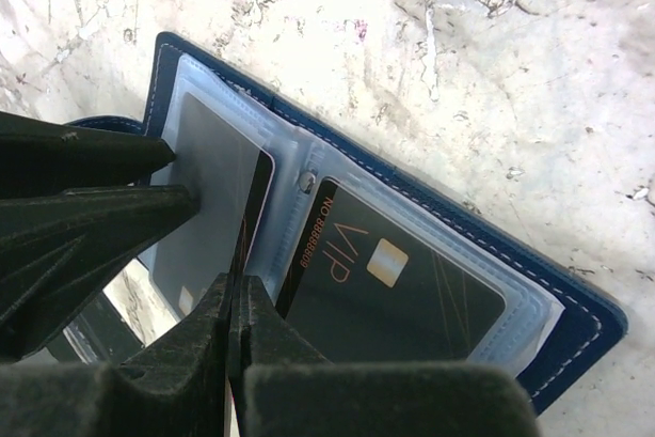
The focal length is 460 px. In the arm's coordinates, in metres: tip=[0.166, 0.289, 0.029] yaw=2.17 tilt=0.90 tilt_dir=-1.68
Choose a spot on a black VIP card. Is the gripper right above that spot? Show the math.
Black VIP card: pixel (380, 301)
Where the gripper would land: (275, 265)
Error right in the image: about 0.046 m
Error up in the image: about 0.006 m (as if seen from straight overhead; perspective puts the point's pixel below the landing spot)
Image right, in the arm's axes = (cos(yaw), sin(yaw)) = (cos(2.17), sin(2.17)) = (-0.564, 0.826)
Image up, in the arm's axes = (-sin(yaw), cos(yaw)) = (-0.826, -0.564)
Move = error right * image right + error up * image up = 0.046 * (-0.564, 0.826) + 0.006 * (-0.826, -0.564) = (-0.031, 0.035) m
Target = tip + move = (0.166, 0.289) + (-0.031, 0.035) = (0.135, 0.324) m
Distance to move = sqrt((-0.031)^2 + 0.035^2) = 0.047 m
Lined up (within 0.02 m)? 0.047 >= 0.02, so no
